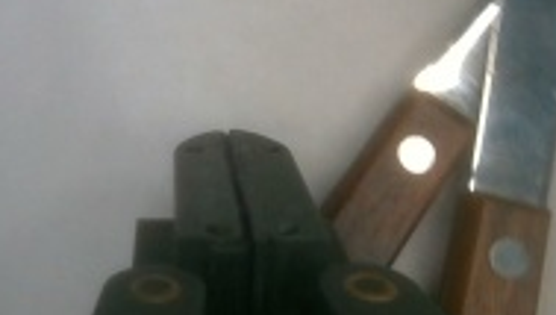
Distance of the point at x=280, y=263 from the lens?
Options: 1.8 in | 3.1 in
3.1 in
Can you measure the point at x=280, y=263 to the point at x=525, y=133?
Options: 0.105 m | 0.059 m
0.059 m
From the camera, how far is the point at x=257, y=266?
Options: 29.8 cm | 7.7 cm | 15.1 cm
7.7 cm
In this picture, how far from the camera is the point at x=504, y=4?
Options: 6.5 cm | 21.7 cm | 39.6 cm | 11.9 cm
11.9 cm
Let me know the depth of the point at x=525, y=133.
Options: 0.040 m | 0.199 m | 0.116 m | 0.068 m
0.116 m
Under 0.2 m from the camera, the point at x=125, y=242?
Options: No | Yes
Yes
